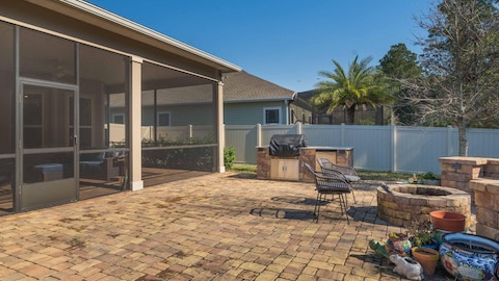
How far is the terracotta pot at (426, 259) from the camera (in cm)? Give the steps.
Edges: (425, 247), (425, 276)
Actual span: about 26.6 cm
Span in pixels = 276 - 247 = 29 px
Focal length: about 290 px
Distance = focal length * actual span / span in pixels = 290 * 26.6 / 29 = 266.0 cm
